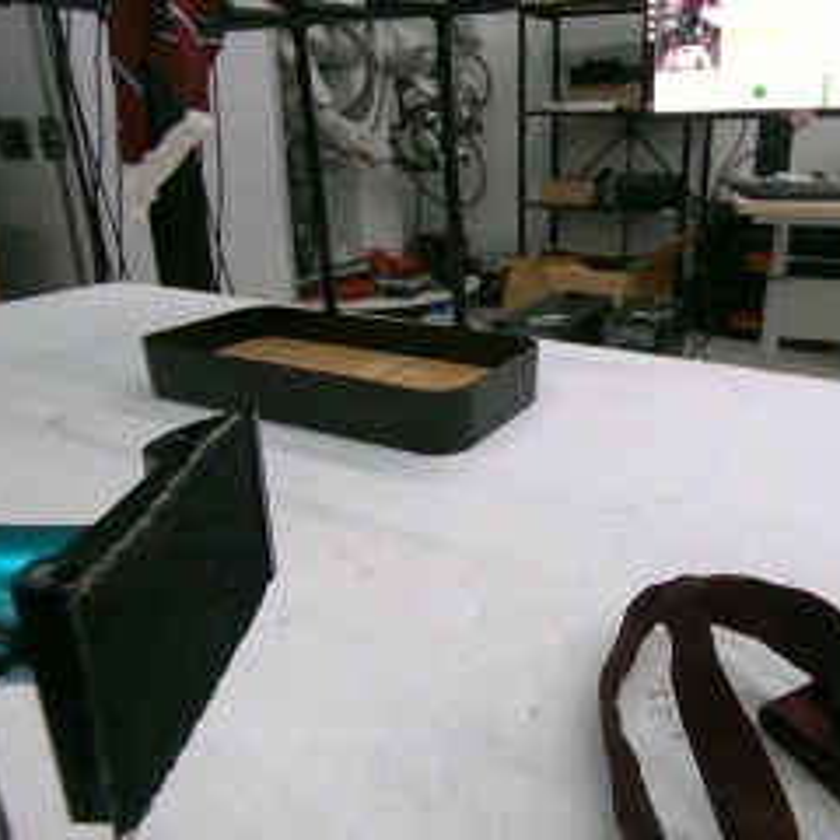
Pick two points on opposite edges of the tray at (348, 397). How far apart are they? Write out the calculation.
Real span ≈ 19.9 cm
Edge pixels: (146, 352), (528, 402)
Span in the image = √((528 − 146)² + (402 − 352)²) = 385 px
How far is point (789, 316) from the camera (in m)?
1.861
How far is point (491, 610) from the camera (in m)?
0.225
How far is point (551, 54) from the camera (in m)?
3.157
